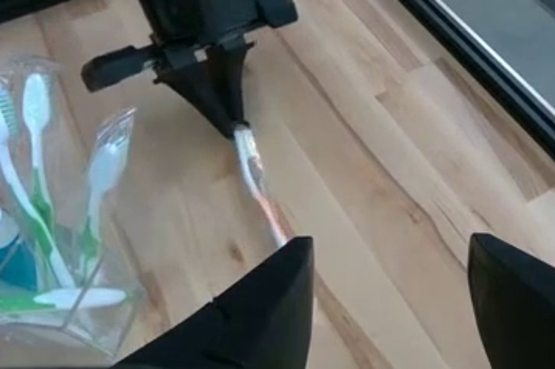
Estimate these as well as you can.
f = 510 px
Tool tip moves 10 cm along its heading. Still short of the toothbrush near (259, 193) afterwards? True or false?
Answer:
True.
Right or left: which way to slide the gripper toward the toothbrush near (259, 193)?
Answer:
Left.
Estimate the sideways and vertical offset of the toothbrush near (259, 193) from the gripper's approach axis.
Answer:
Left 8.7 cm, down 10.5 cm.
